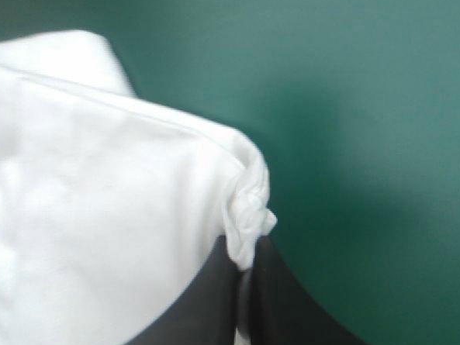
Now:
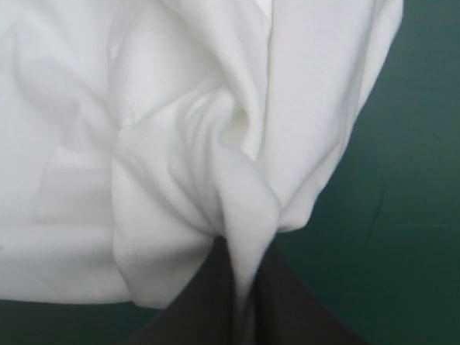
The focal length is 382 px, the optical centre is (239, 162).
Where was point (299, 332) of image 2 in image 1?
on the gripper
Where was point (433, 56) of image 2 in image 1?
out of view
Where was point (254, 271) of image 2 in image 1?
on the gripper
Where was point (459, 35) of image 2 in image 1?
out of view
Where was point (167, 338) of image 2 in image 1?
on the gripper
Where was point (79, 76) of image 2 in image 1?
out of view
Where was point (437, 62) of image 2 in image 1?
out of view
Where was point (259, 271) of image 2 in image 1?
on the gripper
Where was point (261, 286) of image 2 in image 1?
on the gripper
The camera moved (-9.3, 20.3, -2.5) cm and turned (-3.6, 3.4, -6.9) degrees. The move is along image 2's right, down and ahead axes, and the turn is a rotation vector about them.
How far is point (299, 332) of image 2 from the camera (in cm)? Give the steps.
In image 1: it moves with the camera, so can't triangulate
Depth by eye ≈ 7.0 cm
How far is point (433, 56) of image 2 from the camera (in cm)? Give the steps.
In image 1: out of view, so can't triangulate
Depth by eye ≈ 20.5 cm
